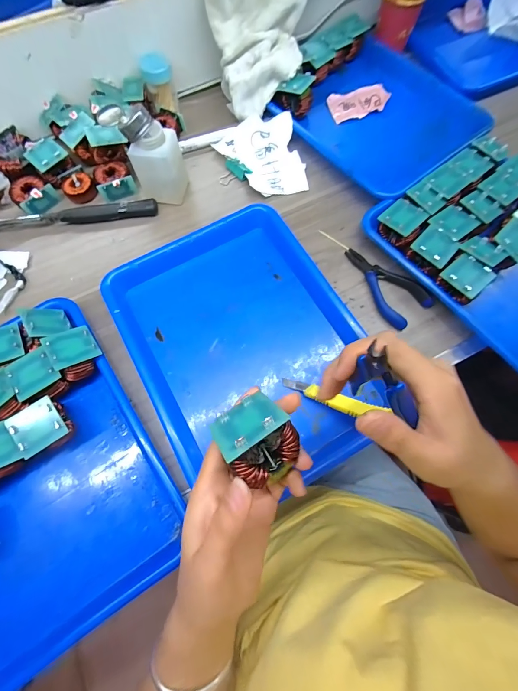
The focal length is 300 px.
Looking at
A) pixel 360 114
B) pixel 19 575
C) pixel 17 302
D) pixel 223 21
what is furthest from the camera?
pixel 360 114

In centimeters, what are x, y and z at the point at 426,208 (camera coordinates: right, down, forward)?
(21.2, -17.3, 38.5)

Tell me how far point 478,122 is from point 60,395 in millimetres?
723

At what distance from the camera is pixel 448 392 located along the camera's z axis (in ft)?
0.539

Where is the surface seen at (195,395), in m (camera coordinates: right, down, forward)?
(-0.075, 0.059, 0.361)

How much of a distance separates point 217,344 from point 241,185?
10.44 inches

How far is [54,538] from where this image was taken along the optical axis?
1.036 feet

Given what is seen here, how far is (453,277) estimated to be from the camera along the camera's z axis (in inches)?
13.85

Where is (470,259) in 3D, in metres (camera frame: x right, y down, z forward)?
(0.255, -0.104, 0.367)

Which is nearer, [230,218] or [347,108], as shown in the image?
[230,218]

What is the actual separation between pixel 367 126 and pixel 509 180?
0.232 m

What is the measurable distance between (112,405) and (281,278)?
262 mm

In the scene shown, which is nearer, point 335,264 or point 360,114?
point 335,264

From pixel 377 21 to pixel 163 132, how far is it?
0.477m

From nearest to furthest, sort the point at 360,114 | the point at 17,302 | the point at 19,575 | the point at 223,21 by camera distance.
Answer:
1. the point at 19,575
2. the point at 17,302
3. the point at 223,21
4. the point at 360,114

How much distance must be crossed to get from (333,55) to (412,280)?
0.422 m

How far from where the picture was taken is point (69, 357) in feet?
1.069

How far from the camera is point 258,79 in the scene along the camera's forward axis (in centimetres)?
46.5

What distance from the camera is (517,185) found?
407 mm

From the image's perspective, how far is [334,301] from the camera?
1.224 feet

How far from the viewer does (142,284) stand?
39.2 cm

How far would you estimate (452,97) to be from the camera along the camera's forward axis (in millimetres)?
512

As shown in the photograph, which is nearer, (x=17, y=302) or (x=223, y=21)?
(x=17, y=302)
